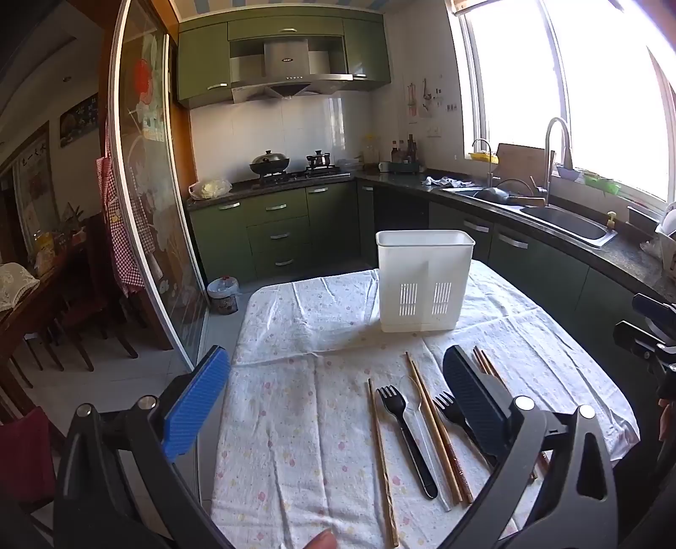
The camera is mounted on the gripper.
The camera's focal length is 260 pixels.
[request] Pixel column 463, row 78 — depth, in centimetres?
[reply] about 119.0 cm
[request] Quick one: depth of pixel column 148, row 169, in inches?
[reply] about 38.6 in
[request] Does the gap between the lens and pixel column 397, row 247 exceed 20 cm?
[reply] yes
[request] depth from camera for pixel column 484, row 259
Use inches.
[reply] about 34.8 in
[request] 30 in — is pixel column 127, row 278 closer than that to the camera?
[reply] no
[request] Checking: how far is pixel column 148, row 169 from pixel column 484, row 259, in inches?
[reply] about 62.8 in
